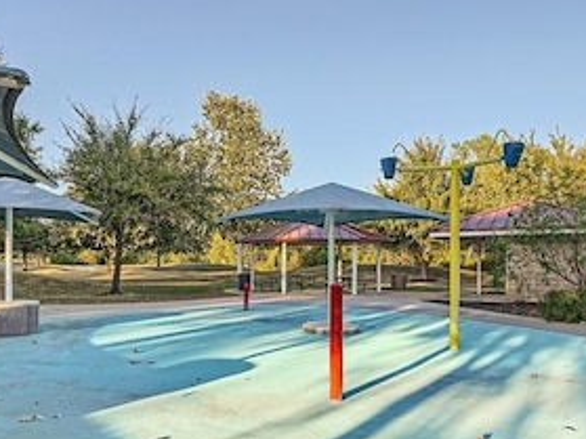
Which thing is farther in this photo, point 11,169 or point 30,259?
point 30,259

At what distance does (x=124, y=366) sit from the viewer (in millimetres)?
7586

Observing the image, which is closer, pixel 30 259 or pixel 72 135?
pixel 72 135

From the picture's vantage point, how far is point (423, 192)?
2827cm

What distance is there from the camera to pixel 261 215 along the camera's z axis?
432 inches

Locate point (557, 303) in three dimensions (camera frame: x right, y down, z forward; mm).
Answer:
(5698, 1920, 14013)

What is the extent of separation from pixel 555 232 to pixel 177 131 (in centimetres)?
1308

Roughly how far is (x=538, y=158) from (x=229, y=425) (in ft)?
87.6

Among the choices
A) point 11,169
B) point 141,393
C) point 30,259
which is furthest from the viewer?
point 30,259

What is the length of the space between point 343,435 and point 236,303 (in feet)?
41.3

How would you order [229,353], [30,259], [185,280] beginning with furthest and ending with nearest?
[30,259] → [185,280] → [229,353]

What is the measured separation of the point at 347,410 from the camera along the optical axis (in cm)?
575

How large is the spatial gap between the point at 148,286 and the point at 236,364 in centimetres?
1576

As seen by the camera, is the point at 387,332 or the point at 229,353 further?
the point at 387,332

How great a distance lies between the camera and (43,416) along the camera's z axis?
5.04m

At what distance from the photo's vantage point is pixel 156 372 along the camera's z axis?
724cm

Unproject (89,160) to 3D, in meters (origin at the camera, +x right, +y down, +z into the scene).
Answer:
(-6.78, -1.91, 18.87)

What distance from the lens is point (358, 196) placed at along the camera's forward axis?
438 inches

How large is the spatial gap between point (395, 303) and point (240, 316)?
5.52 meters

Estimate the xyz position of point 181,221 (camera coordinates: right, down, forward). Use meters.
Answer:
(-3.81, 0.10, 19.41)

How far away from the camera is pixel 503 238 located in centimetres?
1602

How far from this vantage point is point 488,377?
7.67 metres

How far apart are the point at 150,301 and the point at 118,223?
294cm
